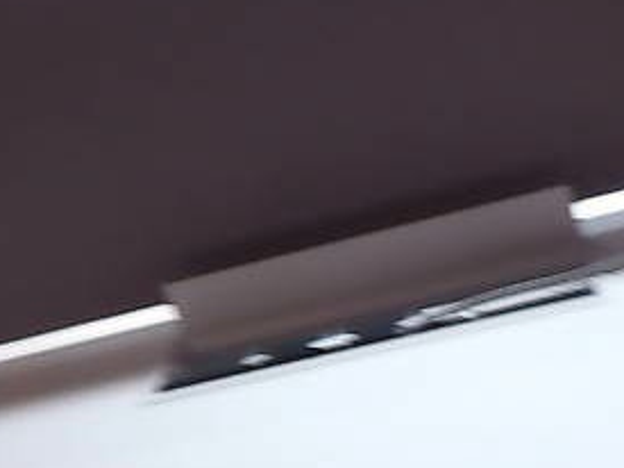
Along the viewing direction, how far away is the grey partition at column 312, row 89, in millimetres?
845 mm.
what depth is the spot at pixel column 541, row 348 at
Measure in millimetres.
724 mm.
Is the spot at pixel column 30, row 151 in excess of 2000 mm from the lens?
Nope.
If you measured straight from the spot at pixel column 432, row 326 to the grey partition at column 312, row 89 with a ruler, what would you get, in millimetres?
216 mm.
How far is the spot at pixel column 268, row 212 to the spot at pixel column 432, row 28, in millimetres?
218 mm.
